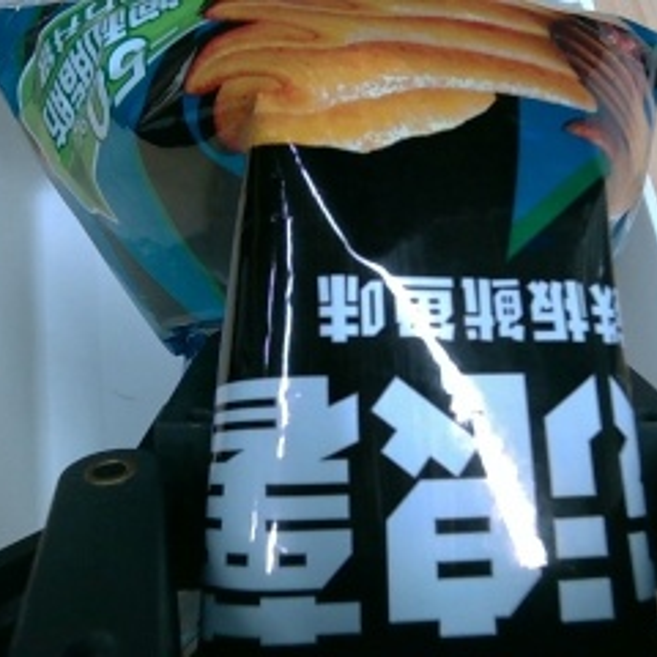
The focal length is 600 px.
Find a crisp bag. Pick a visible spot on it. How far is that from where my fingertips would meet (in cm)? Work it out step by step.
Where the fingertips would meet: at (393, 362), depth ≈ 11.2 cm
Crisp bag: at (425, 502), depth ≈ 6.1 cm
Ahead = object depth − fingertip depth = 6.1 − 11.2 = -5.1 cm
Right of the fingertips ≈ -0.1 cm
Down from the fingertips ≈ 1.1 cm
Total distance = √(ahead² + right² + down²) = √((-5.1)² + (-0.1)² + 1.1²) = 5.2 cm
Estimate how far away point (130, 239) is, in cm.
9.2
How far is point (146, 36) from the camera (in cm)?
7.7
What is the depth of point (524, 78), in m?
0.072
